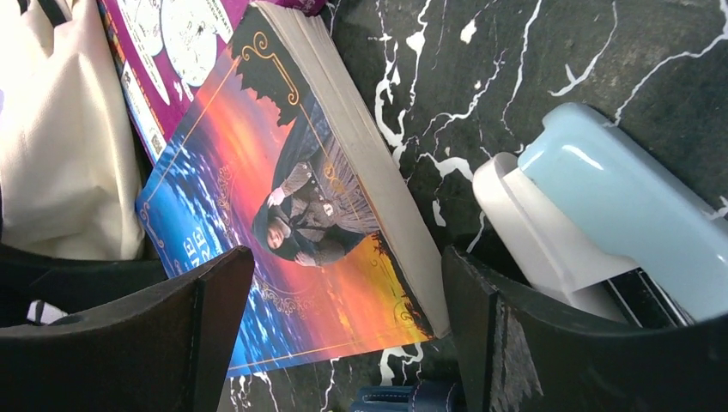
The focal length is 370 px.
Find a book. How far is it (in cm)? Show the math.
Location: (276, 180)
Edge pixels: (209, 74), (349, 355)
Size in the image = √((349 − 209)² + (355 − 74)²) = 314 px
Actual size ≈ 14.5 cm
Depth = focal length × actual size / size in the image = 370 × 14.5 / 314 = 17.1 cm
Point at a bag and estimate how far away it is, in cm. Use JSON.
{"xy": [69, 169], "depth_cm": 26.1}
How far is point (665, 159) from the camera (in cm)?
10.2
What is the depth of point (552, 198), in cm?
10.0
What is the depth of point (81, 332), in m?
0.06
